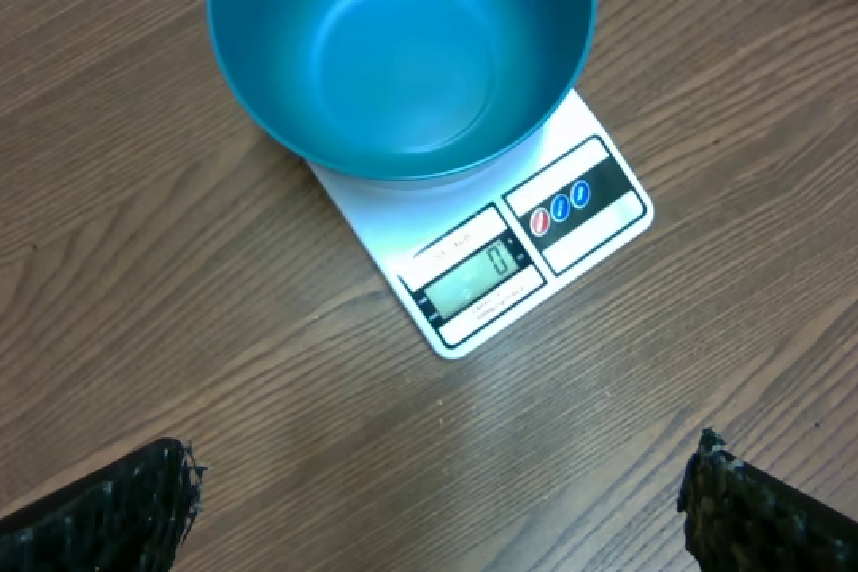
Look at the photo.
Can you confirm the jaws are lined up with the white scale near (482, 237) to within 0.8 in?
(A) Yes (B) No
B
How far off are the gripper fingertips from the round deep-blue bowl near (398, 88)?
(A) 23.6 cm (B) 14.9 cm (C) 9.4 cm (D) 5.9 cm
A
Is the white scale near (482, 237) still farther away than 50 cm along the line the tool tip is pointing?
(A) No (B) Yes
A
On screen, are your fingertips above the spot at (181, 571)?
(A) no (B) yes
B
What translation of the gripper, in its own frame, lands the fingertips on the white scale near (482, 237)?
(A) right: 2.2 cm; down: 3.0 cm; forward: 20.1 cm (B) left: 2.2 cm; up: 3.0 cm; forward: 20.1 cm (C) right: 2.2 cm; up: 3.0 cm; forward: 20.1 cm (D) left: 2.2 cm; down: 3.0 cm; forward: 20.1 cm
A
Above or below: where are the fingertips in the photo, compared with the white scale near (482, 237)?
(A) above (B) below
B
